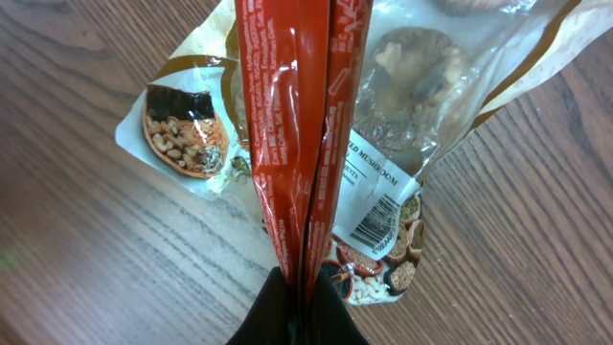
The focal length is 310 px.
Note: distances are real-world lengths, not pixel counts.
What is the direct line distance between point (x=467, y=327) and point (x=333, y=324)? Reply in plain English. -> The actual distance between point (x=467, y=327) and point (x=333, y=324) is close to 14.0 centimeters.
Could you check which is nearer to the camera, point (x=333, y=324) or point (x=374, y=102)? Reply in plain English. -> In the depth comparison of point (x=333, y=324) and point (x=374, y=102), the closer one is point (x=333, y=324).
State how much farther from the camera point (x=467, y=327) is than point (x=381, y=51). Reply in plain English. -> Behind point (x=381, y=51), at a greater camera distance, sits point (x=467, y=327), by 4.0 centimeters.
